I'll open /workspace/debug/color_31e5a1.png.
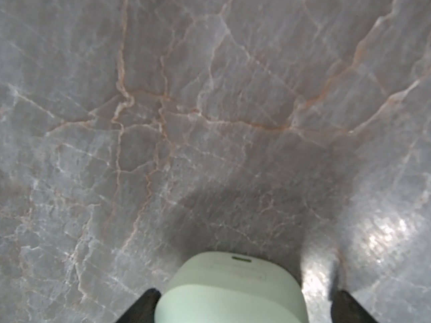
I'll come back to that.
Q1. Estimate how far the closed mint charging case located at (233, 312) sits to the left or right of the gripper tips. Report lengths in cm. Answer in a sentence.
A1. Relative to the jaws, the side-to-side position of the closed mint charging case located at (233, 312) is 0.5 centimeters to the left.

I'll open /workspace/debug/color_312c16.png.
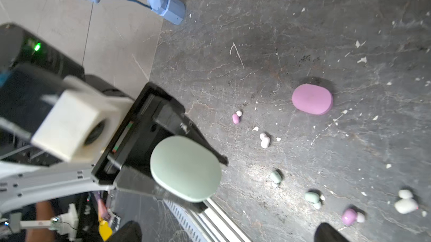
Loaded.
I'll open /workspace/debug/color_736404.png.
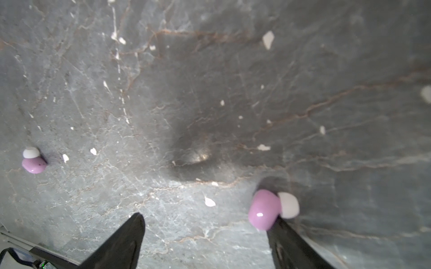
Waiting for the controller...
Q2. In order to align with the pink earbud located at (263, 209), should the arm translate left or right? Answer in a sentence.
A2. To center on the pink earbud located at (263, 209), the arm must translate right.

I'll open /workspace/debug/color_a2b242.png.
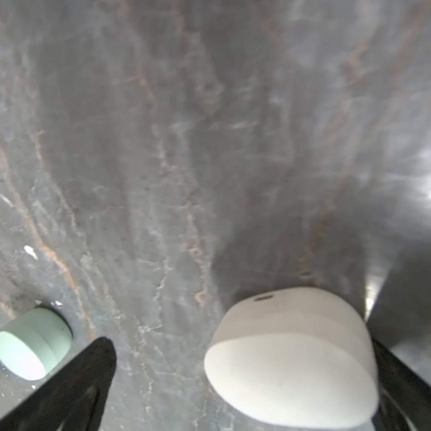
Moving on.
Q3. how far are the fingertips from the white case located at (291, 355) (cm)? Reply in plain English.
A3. Straight-line range from the fingertips to the white case located at (291, 355): 2.6 centimeters.

